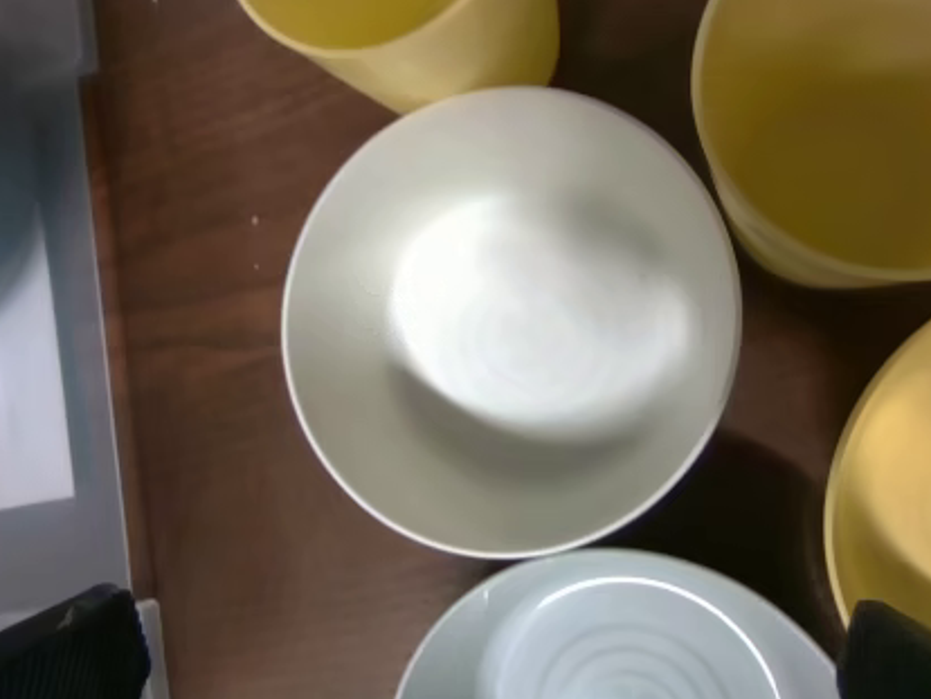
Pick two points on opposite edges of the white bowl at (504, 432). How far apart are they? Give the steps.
Actual span ≈ 11.8 cm
Edge pixels: (511, 88), (511, 556)
Span in pixels = 556 - 88 = 468 px
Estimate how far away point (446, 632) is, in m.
0.190
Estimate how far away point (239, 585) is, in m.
0.256
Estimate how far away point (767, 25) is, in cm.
15.7
